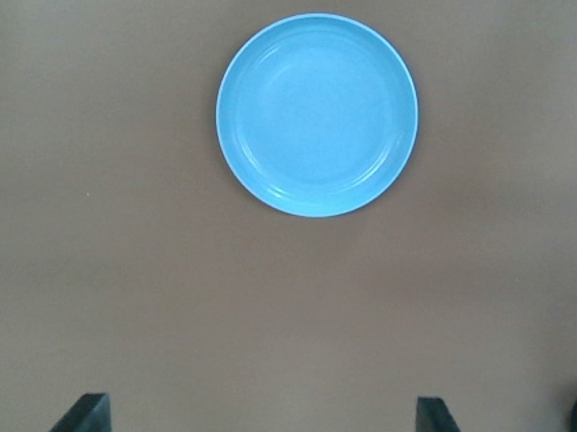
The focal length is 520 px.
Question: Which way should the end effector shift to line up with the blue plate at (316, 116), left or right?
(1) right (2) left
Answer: (1)

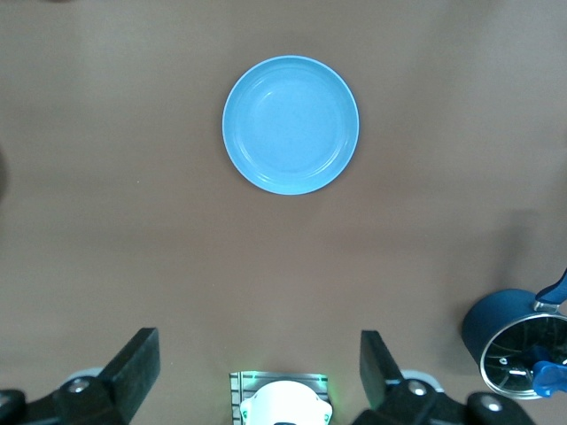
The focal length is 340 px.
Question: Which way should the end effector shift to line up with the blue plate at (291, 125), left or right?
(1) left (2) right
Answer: (2)

